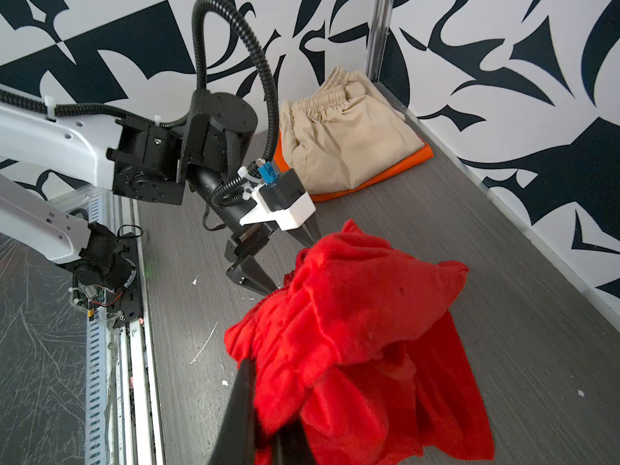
Which one is deeper in the image, pixel (474,97) or pixel (536,302)? Tell me briefly. -> Pixel (474,97) sits farther back.
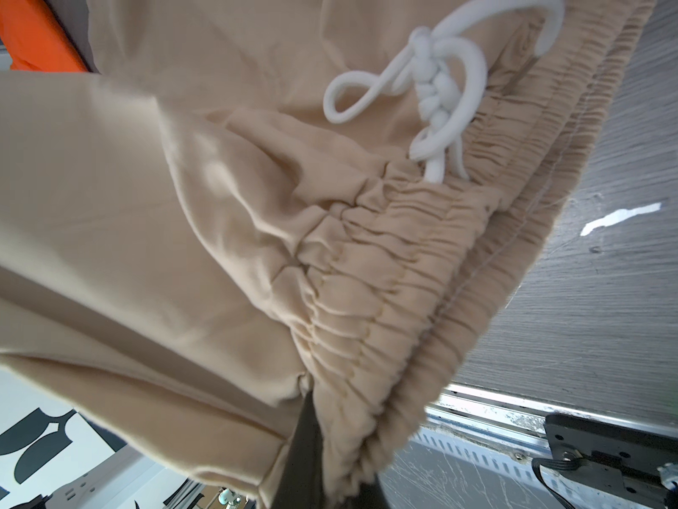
Which one is deeper in the image, pixel (138,40) or pixel (582,343)? Tell me briefly. -> Pixel (138,40) sits farther back.
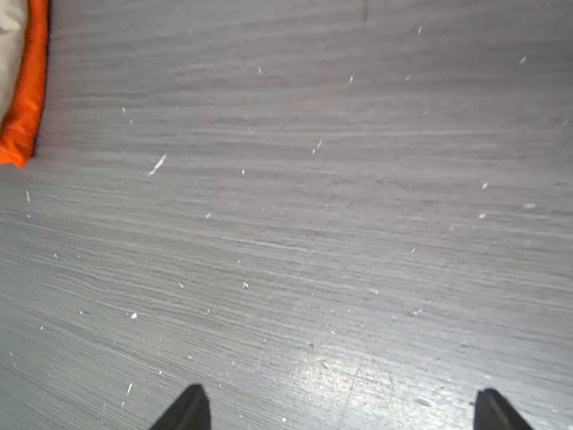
Which one is deeper in the image, pixel (69,308) or pixel (266,192)? Tell me briefly. -> Pixel (69,308) sits farther back.
